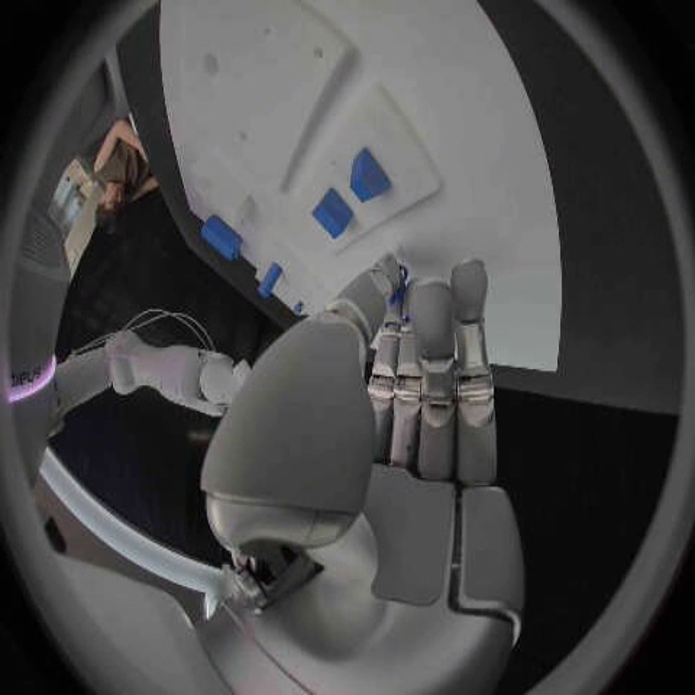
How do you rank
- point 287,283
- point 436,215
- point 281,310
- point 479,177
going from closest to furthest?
point 479,177
point 436,215
point 287,283
point 281,310

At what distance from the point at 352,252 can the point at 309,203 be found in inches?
2.01

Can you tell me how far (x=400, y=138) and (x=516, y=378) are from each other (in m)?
0.242

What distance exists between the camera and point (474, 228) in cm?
9.0

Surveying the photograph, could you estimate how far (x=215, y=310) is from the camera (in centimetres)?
79.8

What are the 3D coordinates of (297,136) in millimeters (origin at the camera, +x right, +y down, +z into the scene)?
(-31, -102, 88)

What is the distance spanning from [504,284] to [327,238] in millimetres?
142

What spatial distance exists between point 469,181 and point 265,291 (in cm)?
22.8

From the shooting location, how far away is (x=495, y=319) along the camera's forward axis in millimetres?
131

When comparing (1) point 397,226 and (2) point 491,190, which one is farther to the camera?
(1) point 397,226

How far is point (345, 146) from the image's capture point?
0.084 meters

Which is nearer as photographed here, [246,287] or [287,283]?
[287,283]

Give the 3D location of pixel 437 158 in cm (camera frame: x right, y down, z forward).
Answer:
(4.4, -7.5, 7.3)

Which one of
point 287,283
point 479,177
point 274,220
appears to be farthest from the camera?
point 287,283

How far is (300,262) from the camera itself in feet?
0.714

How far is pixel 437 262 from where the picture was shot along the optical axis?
0.410 ft

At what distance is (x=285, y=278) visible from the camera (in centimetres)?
25.7

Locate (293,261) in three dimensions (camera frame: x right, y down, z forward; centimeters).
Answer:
(-6.7, -8.3, 22.0)

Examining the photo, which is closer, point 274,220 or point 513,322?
point 513,322

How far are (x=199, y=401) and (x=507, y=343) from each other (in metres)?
0.566

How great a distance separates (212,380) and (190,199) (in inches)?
11.53

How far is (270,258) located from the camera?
0.828 feet

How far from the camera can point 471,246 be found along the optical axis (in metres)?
0.100
